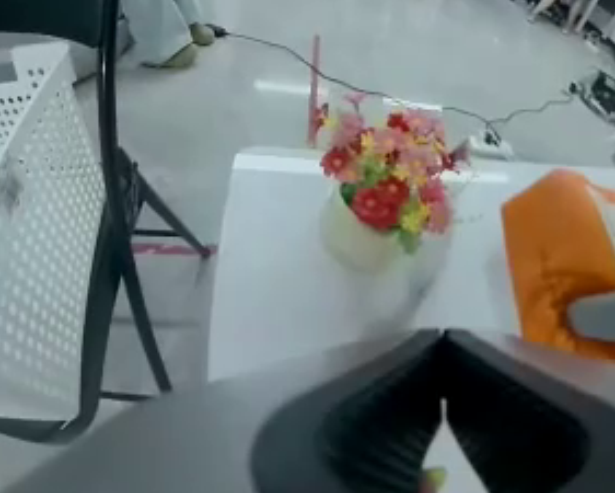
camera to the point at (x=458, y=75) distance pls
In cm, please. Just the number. 145
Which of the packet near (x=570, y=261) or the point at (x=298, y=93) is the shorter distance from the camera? packet near (x=570, y=261)
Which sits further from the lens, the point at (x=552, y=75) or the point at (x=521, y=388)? point at (x=552, y=75)
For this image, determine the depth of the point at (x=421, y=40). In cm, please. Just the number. 162
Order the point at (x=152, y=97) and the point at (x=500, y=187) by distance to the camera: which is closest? point at (x=500, y=187)
